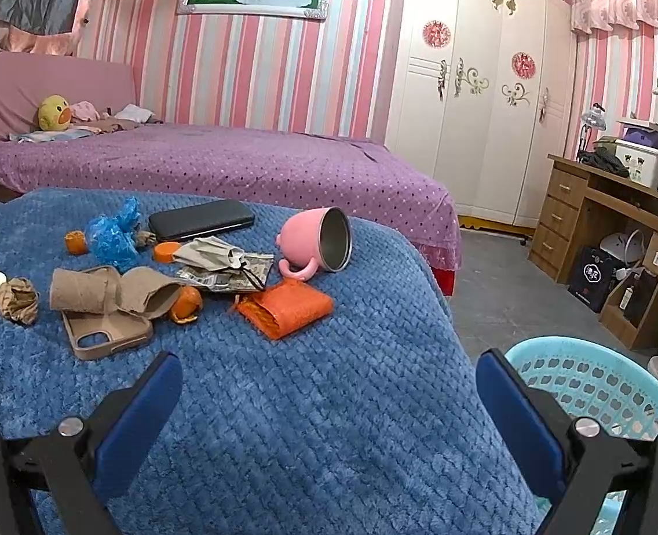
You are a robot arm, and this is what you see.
### From the camera, how far is the turquoise basket at pixel (599, 388), in millimetres? Digits only.
327

### What's the camera depth reading for the wooden desk at pixel (604, 215), in millimetres? Digits only.
1666

### How far back from the lens is the spot at (329, 464), in millimetres? Digits only.
197

### Tell me: the spot at (550, 433) or the spot at (117, 24), which is nearer the camera?
spot at (550, 433)

### I'm wondering how far the wooden desk at pixel (604, 215) is from the spot at (416, 236). Answer in millimetres. Digits only.
1469

### Which is at less depth: the spot at (136, 211) or the spot at (416, 236)?
spot at (136, 211)

